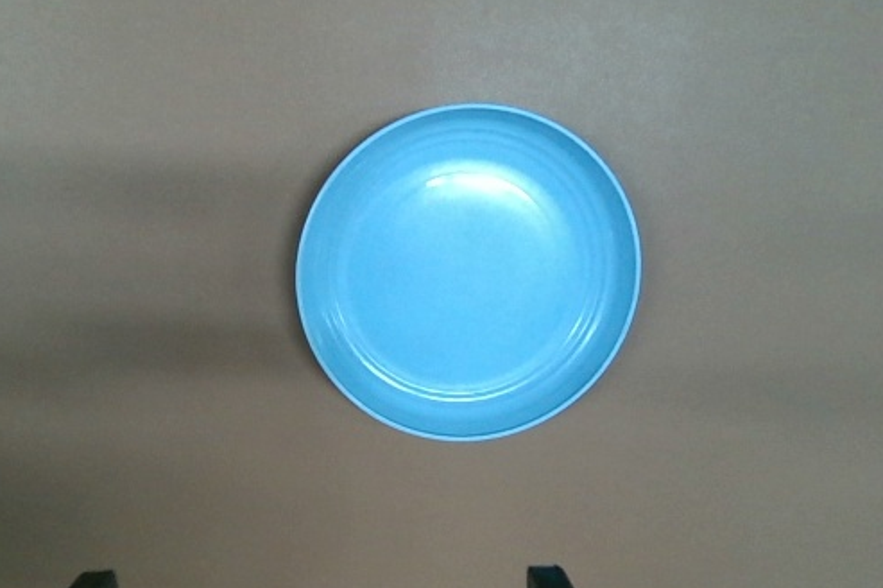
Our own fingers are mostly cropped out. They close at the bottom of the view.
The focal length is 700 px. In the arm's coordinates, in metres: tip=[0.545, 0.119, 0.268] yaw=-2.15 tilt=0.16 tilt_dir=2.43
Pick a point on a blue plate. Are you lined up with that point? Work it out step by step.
Blue plate: pixel (468, 268)
Spot straight below the gripper: (357, 306)
Offset right in the image ≈ 0.065 m
Offset up in the image ≈ 0.022 m
Image right, in the arm's axes = (cos(yaw), sin(yaw)) = (cos(-2.15), sin(-2.15)) = (-0.547, -0.837)
Image up, in the arm's axes = (-sin(yaw), cos(yaw)) = (0.837, -0.547)
Move = offset right × image right + offset up × image up = 0.065 × (-0.547, -0.837) + 0.022 × (0.837, -0.547) = (-0.017, -0.066) m
Target = tip + move = (0.545, 0.119) + (-0.017, -0.066) = (0.528, 0.053) m
Distance to move = √((-0.017)² + (-0.066)²) = 0.068 m
Lined up (within 0.02 m)? 0.068 ≥ 0.02, so no
